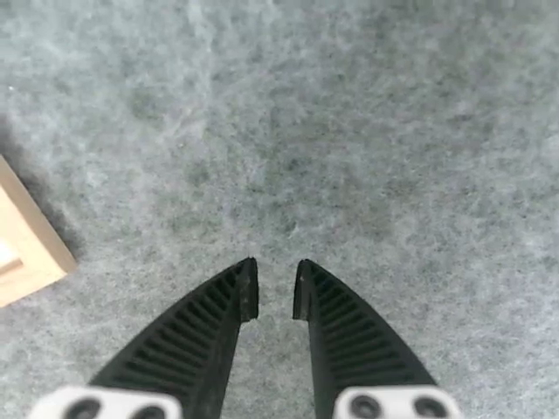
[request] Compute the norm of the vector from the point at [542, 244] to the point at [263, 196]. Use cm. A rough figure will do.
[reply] 10 cm
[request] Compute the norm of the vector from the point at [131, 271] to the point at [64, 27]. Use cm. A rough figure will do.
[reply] 8 cm
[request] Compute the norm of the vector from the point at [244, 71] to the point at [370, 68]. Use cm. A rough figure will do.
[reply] 4 cm
